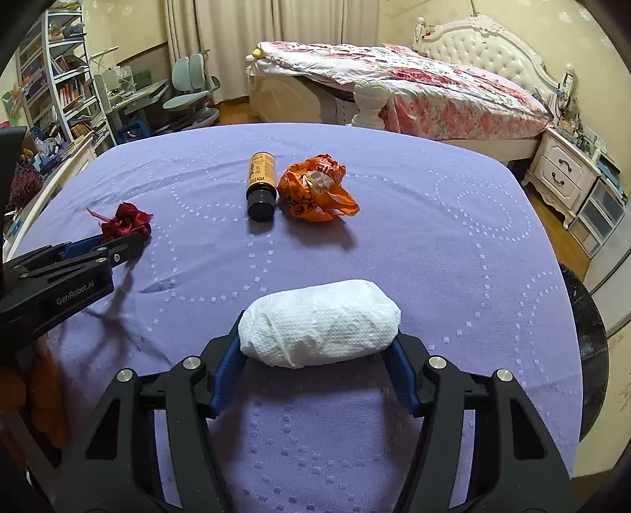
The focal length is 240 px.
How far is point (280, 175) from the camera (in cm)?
21.2
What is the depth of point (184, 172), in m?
0.230
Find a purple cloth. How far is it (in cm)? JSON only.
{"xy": [445, 232], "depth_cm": 16.2}
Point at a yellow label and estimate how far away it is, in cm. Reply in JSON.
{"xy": [261, 163], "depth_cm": 18.8}
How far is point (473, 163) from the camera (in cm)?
22.7
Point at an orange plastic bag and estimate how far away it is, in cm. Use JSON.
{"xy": [314, 195], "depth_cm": 14.9}
